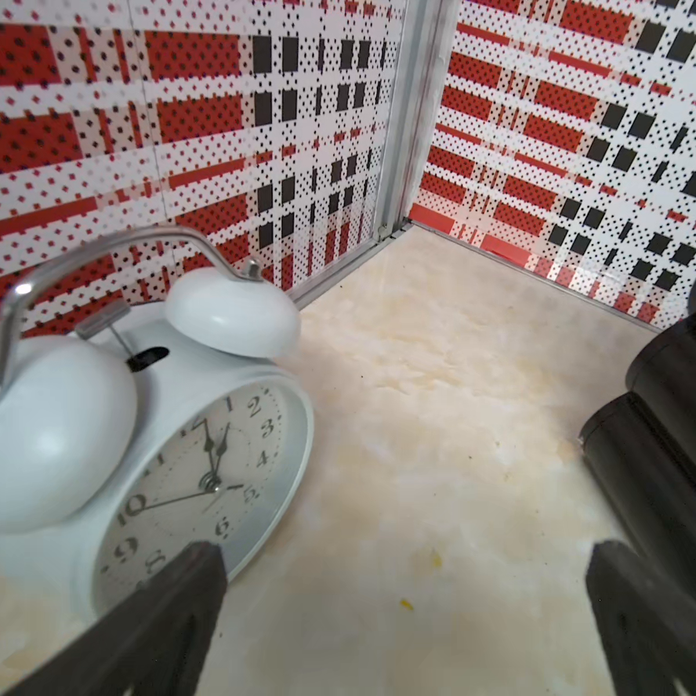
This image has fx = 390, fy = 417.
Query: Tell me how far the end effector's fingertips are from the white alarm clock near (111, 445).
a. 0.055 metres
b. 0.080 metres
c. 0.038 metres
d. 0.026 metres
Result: b
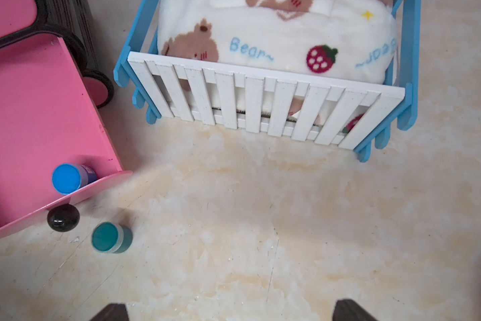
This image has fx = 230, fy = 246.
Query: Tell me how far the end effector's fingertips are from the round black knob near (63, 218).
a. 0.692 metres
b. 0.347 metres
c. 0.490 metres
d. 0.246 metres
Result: d
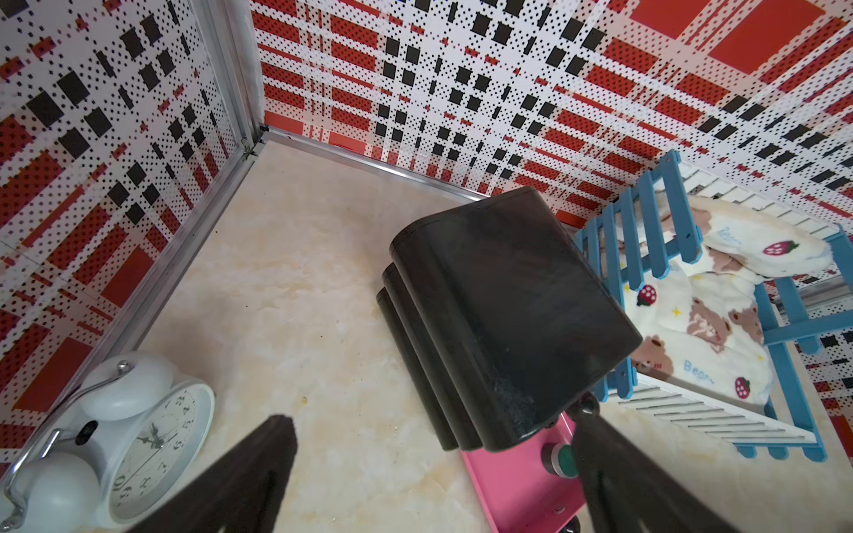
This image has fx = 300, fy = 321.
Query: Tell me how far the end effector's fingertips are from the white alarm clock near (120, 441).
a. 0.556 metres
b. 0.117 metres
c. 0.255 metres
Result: c
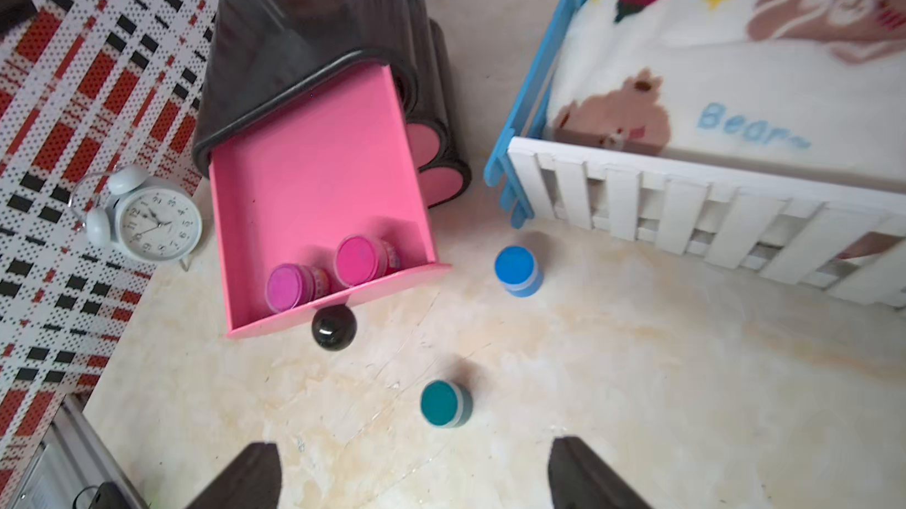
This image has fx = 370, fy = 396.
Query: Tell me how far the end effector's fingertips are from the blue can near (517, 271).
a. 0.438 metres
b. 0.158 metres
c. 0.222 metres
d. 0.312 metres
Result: c
